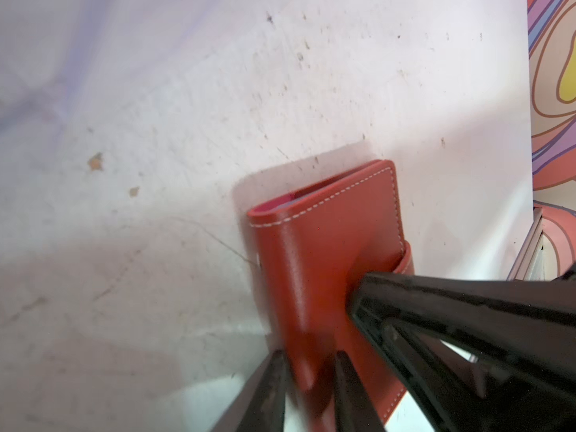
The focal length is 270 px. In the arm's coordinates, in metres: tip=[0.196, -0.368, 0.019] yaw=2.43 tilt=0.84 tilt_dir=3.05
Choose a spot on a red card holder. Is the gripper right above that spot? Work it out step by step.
Red card holder: pixel (329, 252)
Spot straight below the gripper: (308, 371)
Offset right in the image ≈ 0.005 m
Offset up in the image ≈ 0.040 m
Image right, in the arm's axes = (cos(yaw), sin(yaw)) = (cos(2.43), sin(2.43)) = (-0.757, 0.653)
Image up, in the arm's axes = (-sin(yaw), cos(yaw)) = (-0.653, -0.757)
Move = offset right · image right + offset up · image up = 0.005 · (-0.757, 0.653) + 0.040 · (-0.653, -0.757) = (-0.030, -0.027) m
New position = tip + move = (0.196, -0.368) + (-0.030, -0.027) = (0.166, -0.395) m
Length of the move = √((-0.030)² + (-0.027)²) = 0.040 m
Lined up (within 0.02 m)? 0.040 ≥ 0.02, so no
